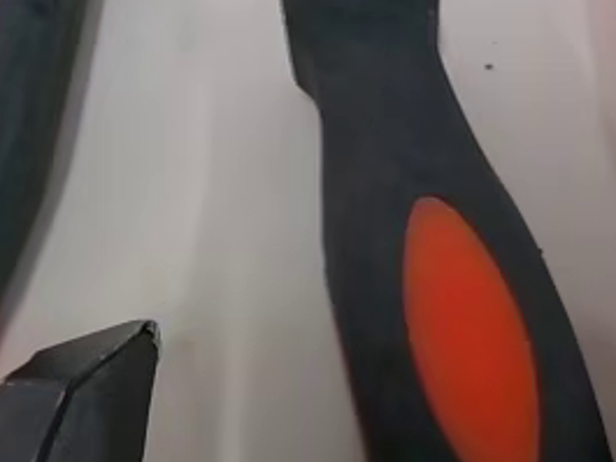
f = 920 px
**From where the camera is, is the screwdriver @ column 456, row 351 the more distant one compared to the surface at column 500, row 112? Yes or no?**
no

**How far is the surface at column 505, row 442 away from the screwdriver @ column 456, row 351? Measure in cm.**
approx. 1 centimetre

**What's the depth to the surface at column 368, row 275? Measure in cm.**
approx. 10 centimetres

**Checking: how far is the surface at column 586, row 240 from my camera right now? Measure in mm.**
approx. 118 millimetres

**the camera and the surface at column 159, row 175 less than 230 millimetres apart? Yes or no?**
yes

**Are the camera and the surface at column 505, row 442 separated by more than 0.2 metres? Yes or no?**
no

